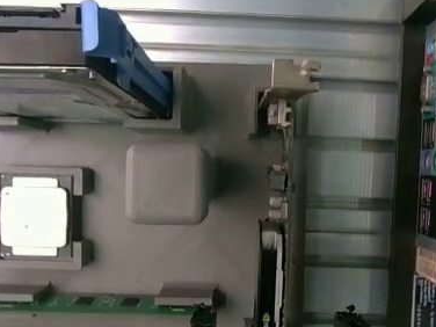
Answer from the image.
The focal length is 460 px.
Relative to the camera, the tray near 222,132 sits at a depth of 12.0 inches.
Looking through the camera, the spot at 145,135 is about 12.1 inches away.
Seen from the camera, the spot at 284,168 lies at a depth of 9.4 inches.
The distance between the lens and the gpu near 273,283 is 8.9 inches.
